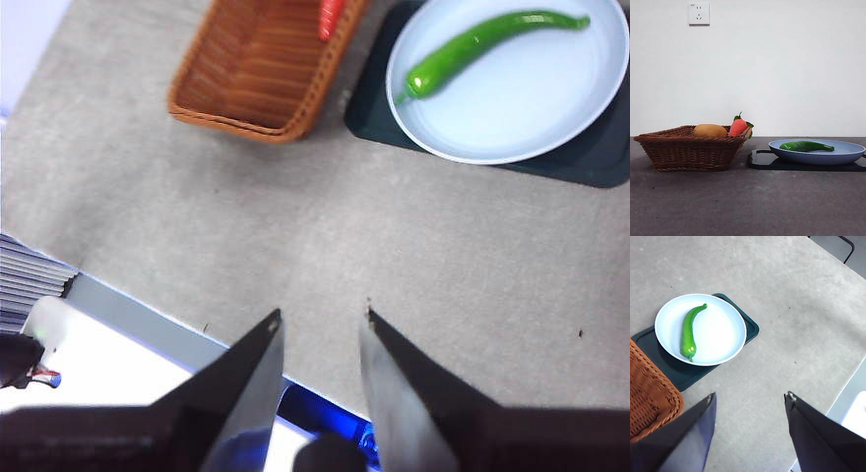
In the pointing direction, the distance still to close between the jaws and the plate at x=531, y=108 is 11.9 inches.
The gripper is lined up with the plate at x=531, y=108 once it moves 7.2 inches to the right and 1.3 inches up.
